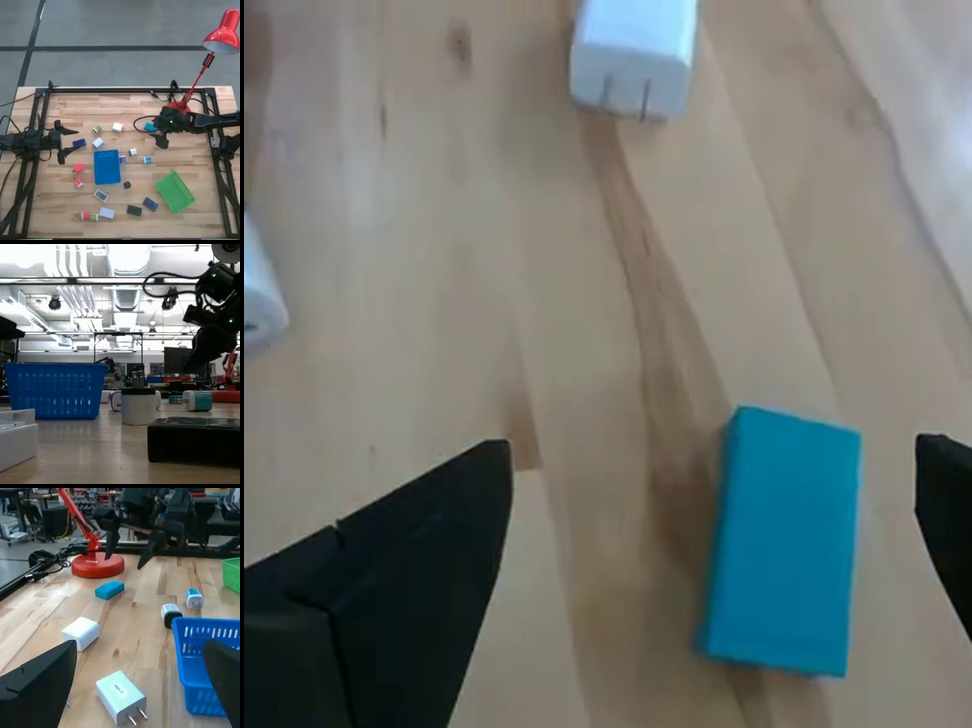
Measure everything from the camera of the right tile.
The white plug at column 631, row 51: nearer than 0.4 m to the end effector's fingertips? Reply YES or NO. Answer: YES.
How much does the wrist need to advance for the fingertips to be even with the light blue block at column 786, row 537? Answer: That'd be 4.9 cm.
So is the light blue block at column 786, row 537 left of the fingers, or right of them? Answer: From what I can see, right.
